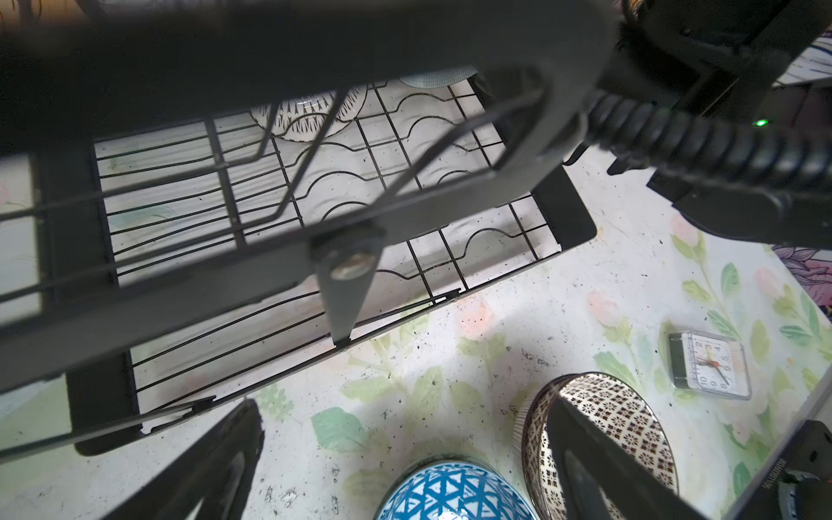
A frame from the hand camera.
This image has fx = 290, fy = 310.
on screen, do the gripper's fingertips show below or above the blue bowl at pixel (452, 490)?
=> The gripper's fingertips appear above the blue bowl at pixel (452, 490) in the picture.
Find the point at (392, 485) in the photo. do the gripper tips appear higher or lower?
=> In the photo, the gripper tips appear higher than the point at (392, 485).
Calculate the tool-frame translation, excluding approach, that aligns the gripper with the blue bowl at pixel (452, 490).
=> It's 3.1 cm to the right and 12.6 cm down in the gripper's frame.
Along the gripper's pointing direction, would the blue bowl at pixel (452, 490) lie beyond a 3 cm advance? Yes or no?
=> yes
